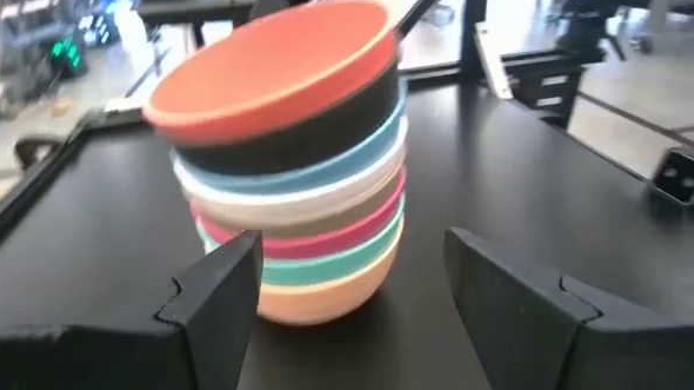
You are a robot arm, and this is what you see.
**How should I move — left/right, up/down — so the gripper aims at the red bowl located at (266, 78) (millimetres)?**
left: 51 and up: 31

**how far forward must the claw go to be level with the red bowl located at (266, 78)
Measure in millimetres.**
193

